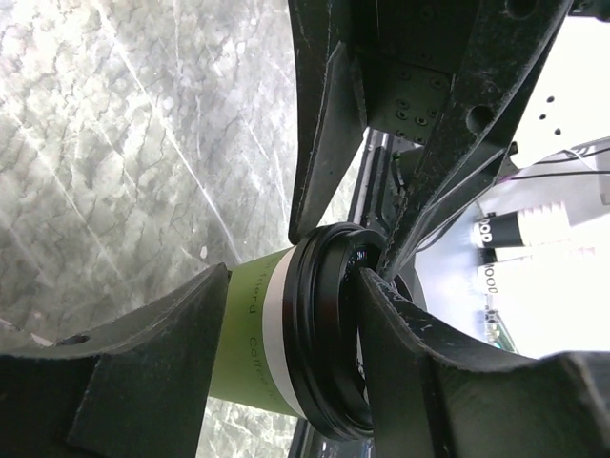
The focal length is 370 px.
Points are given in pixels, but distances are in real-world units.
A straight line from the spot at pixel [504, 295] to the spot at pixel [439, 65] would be 778 mm long.
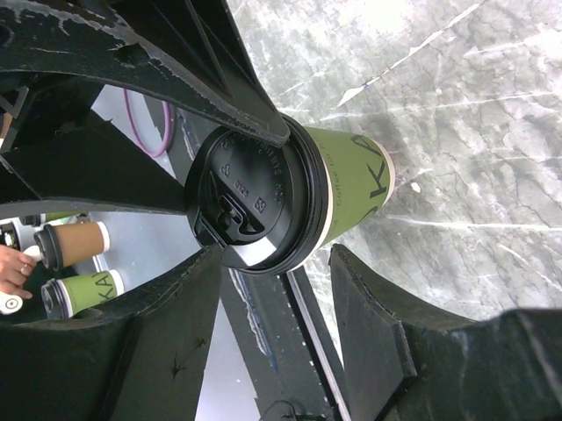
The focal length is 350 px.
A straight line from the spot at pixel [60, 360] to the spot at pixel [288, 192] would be 114 mm long.
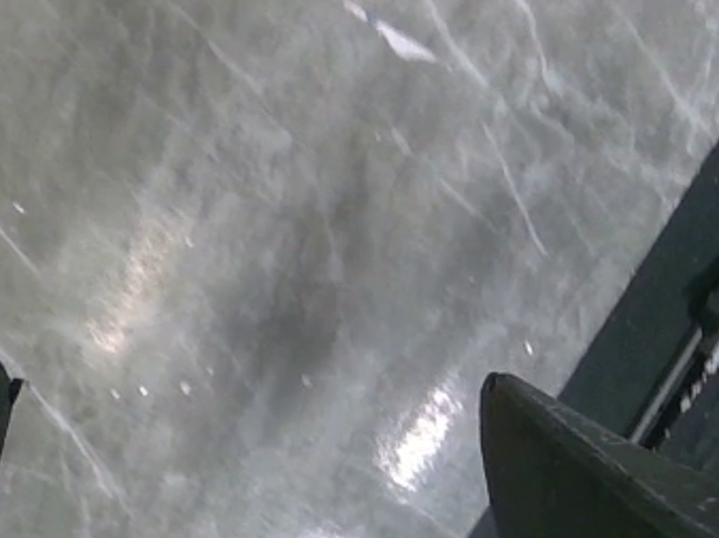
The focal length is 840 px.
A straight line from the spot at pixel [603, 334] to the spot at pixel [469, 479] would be 72 mm long.
